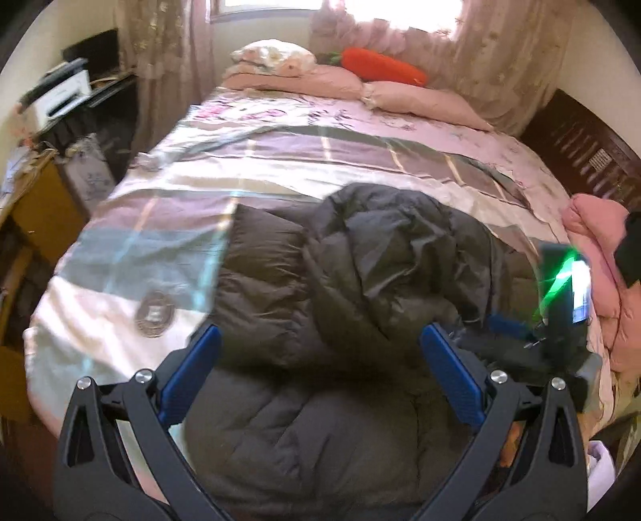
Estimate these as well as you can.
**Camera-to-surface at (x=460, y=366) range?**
7.7 cm

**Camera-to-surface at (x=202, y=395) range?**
22.6 cm

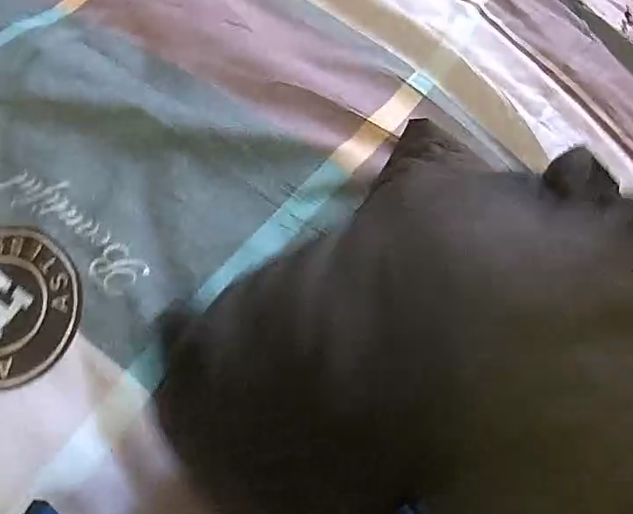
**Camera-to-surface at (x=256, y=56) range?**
31.3 cm

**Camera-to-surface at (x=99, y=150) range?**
25.6 cm

